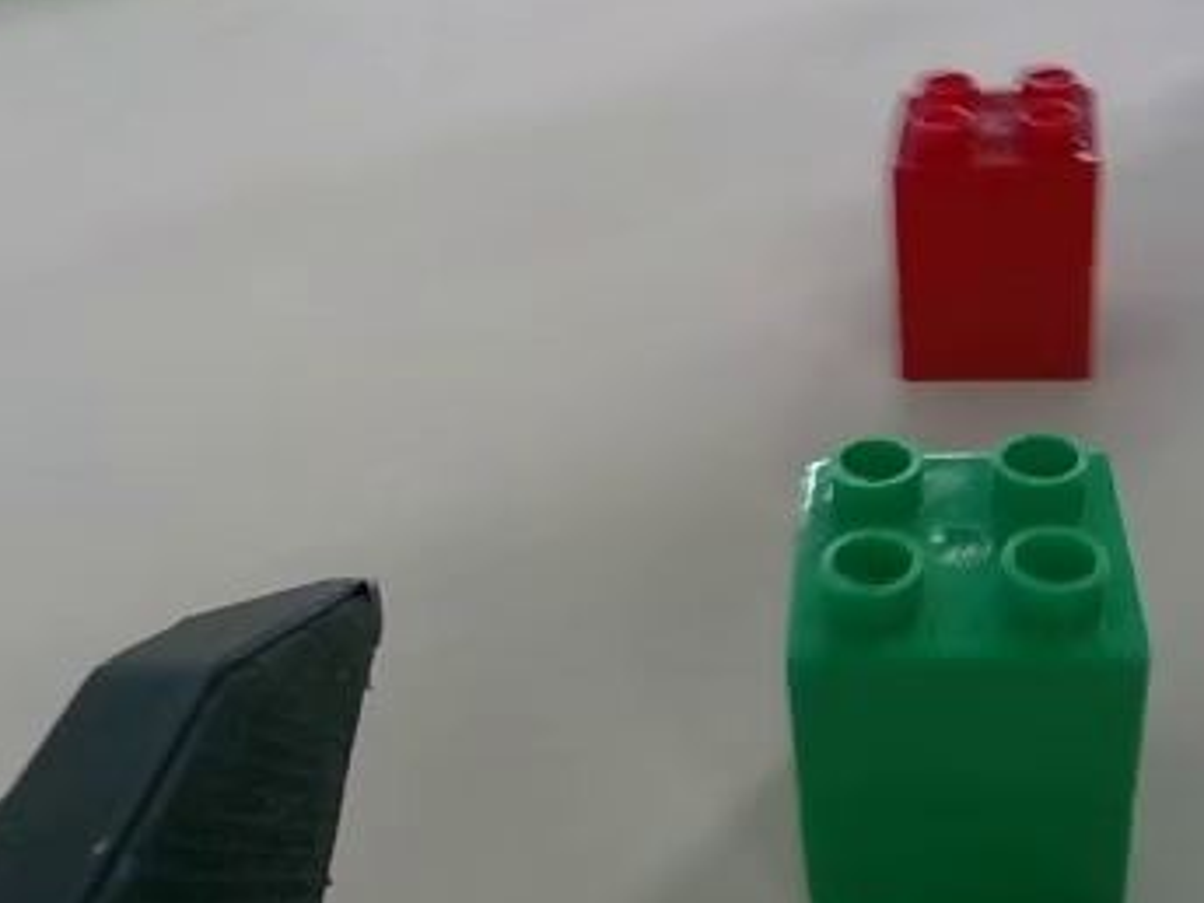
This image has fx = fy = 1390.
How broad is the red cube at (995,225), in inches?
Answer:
1.2 in
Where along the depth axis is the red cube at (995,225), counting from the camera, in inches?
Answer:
8.6 in
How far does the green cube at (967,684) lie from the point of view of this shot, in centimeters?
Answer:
12.4 cm
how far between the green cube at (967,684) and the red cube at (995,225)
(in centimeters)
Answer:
11.4 cm
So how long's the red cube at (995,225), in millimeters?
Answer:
48 mm
